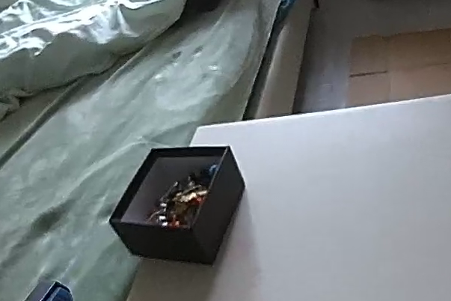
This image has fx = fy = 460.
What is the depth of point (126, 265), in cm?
47.7
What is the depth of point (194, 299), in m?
0.414
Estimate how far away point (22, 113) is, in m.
0.889
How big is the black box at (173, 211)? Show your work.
Real size ≈ 13.0 cm
Endpoints: (154, 257), (202, 147)
Apparent size = sqrt((202 - 154)^2 + (257 - 147)^2) = 120 px
